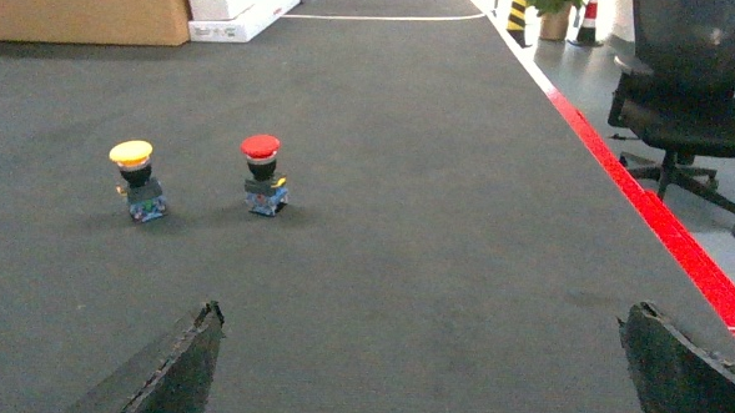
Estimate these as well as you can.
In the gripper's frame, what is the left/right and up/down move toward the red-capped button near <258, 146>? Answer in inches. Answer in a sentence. The sideways and vertical offset from the gripper's axis to the red-capped button near <258, 146> is 5.1 in to the left and 5.1 in down.
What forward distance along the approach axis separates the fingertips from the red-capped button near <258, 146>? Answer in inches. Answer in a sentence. The gripper's remaining advance to be level with the red-capped button near <258, 146> is 15.1 in.
